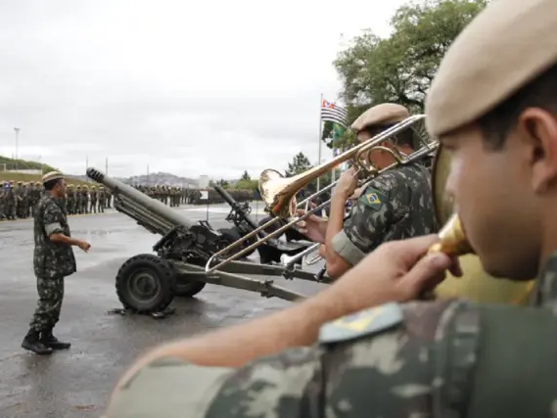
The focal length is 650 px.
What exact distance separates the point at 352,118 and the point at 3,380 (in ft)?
93.6

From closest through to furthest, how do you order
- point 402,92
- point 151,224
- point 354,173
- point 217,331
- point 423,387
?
point 423,387 < point 217,331 < point 354,173 < point 151,224 < point 402,92

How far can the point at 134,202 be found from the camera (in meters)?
9.08

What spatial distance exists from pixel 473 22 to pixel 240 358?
0.45m

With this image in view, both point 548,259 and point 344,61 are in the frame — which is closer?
point 548,259

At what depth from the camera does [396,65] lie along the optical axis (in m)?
30.4

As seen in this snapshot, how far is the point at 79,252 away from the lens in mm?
14933

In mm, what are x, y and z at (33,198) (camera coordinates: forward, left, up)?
(30615, 11584, 510)

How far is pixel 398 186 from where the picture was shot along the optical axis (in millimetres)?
2861

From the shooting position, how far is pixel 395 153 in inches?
128

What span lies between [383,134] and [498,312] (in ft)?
9.14

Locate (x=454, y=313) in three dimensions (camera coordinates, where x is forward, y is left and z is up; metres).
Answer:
(0.59, -0.16, -0.09)

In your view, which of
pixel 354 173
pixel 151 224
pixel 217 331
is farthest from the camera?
pixel 151 224

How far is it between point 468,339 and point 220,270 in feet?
24.0

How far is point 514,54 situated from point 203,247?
7.84 m

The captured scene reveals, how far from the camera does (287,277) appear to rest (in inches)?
272

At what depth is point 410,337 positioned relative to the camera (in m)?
0.59

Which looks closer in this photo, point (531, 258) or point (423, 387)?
point (423, 387)

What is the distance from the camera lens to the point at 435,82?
0.75 m

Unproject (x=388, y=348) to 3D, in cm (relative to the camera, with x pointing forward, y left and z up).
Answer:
(59, -10, -13)

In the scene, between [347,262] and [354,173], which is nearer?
[347,262]

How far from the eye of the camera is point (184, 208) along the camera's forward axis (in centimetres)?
4937

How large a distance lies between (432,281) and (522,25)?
36 centimetres
